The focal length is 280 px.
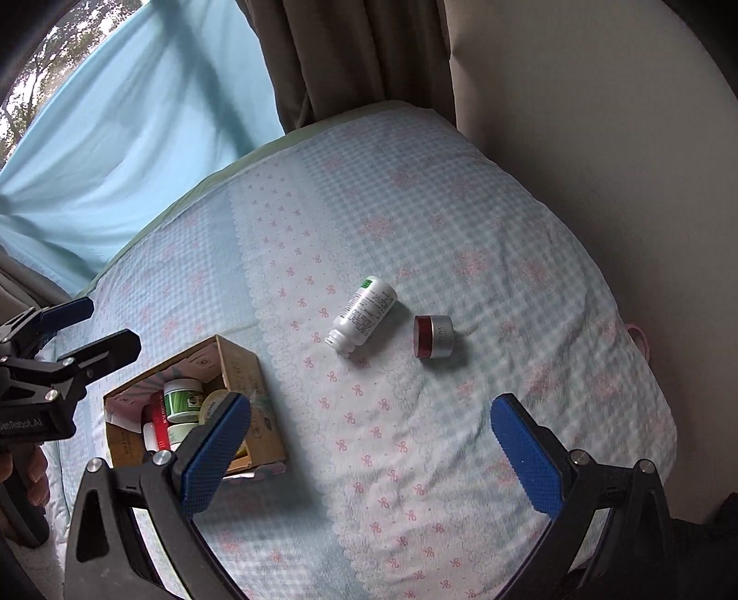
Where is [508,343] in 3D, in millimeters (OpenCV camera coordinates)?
(180, 36, 337)

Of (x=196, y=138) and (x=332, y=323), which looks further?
(x=196, y=138)

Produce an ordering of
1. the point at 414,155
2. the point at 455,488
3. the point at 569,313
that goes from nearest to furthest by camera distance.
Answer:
the point at 455,488 < the point at 569,313 < the point at 414,155

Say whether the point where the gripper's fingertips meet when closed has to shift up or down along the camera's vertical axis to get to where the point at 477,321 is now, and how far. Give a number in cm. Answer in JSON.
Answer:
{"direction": "up", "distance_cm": 2.9}

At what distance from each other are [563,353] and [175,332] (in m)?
0.64

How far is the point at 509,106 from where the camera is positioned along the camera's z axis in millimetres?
468

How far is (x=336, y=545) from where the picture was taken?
0.909 feet

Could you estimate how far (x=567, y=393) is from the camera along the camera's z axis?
0.960 feet

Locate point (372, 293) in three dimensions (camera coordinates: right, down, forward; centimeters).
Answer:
(0.3, -2.8, 35.2)

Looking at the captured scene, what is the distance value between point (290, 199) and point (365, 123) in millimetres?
270

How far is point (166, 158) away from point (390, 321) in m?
0.89

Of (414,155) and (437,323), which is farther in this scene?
(414,155)

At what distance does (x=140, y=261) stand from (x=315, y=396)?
60.4cm

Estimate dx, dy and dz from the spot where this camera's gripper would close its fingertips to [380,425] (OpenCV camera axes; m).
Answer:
(0.012, 0.102, 0.210)

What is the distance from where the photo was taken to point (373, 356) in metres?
0.37

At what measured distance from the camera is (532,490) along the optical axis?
0.07 meters

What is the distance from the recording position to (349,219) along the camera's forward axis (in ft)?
1.50

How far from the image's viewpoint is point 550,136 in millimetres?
419

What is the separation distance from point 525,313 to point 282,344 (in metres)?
0.35

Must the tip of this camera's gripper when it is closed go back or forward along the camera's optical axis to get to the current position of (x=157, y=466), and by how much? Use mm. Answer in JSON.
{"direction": "back", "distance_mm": 70}

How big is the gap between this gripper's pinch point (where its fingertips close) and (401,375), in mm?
235

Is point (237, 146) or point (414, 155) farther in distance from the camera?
point (237, 146)

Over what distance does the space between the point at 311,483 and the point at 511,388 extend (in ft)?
0.93

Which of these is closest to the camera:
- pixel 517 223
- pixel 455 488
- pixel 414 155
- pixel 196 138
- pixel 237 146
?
pixel 455 488

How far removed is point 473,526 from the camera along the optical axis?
25.6cm

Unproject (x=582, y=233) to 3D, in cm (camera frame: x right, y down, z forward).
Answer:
(47.0, -18.3, 47.7)

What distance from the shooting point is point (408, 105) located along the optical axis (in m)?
0.58
